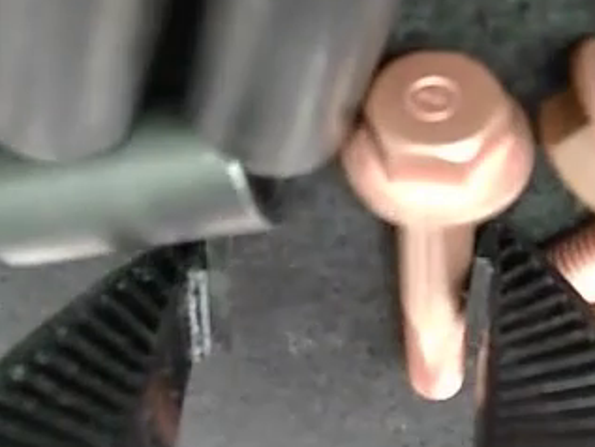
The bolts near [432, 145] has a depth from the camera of 89 mm.
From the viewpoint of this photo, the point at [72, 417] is 94 mm away.
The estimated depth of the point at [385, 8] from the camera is 75 mm.
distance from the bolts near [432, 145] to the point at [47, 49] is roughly 40 mm
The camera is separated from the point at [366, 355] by 155 mm.
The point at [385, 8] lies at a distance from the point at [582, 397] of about 52 mm.
